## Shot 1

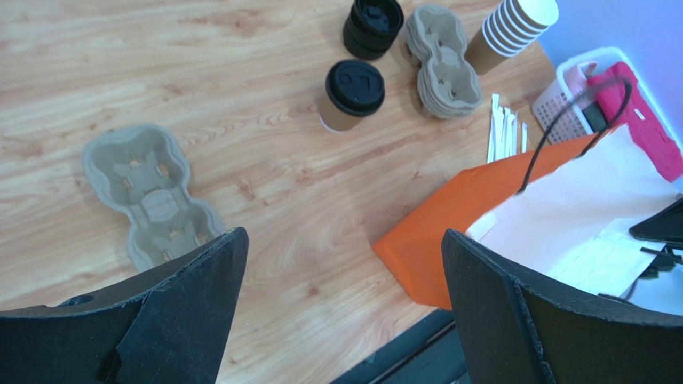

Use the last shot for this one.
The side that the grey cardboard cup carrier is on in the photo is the left.
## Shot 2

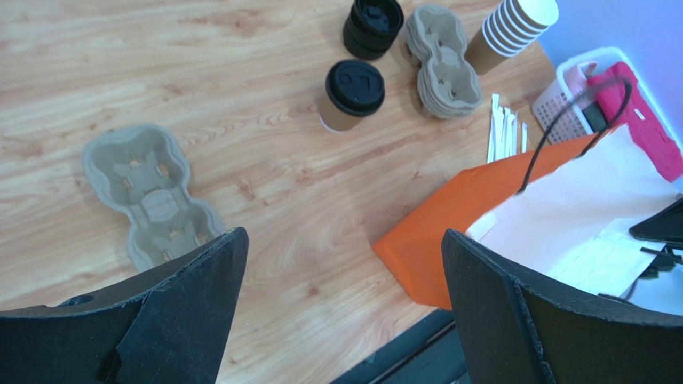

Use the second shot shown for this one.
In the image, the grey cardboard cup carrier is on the left.
